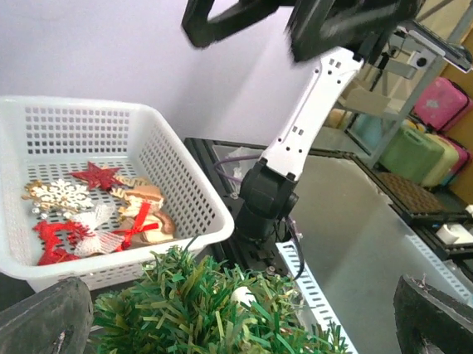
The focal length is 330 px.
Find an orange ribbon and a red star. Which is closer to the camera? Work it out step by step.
Orange ribbon: pixel (138, 227), depth ≈ 46.5 cm
Red star: pixel (98, 177), depth ≈ 55.1 cm
Depths: 46.5 < 55.1
Answer: orange ribbon
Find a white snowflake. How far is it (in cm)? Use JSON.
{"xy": [65, 195], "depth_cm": 49.9}
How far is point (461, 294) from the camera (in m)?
0.655
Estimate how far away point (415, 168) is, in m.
2.727
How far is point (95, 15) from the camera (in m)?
0.558
